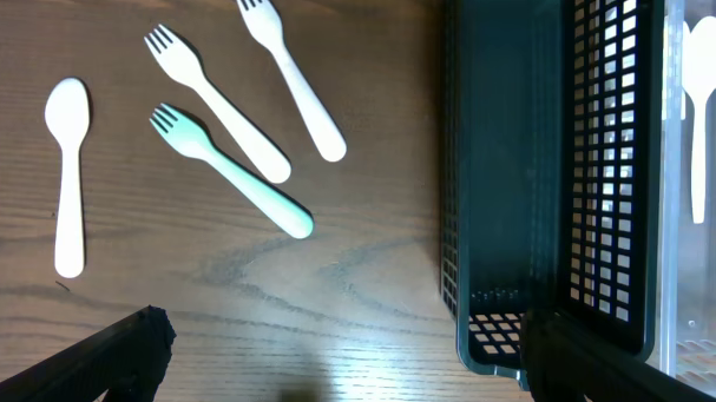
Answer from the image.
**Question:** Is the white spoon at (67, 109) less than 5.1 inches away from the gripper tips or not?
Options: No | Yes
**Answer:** No

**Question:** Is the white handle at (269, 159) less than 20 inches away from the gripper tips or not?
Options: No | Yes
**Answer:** Yes

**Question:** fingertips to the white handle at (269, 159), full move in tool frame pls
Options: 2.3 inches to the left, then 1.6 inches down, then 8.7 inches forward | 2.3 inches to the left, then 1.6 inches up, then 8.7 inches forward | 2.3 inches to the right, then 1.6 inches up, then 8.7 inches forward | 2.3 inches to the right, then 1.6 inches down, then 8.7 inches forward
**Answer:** 2.3 inches to the left, then 1.6 inches down, then 8.7 inches forward

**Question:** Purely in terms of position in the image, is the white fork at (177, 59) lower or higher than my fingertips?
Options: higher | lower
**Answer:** higher

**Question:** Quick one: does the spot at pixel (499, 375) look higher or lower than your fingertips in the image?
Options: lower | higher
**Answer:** lower

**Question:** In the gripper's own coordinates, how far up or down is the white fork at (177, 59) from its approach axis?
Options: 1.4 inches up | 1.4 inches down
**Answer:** 1.4 inches up

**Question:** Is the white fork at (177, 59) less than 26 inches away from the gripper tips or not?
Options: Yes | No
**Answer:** Yes

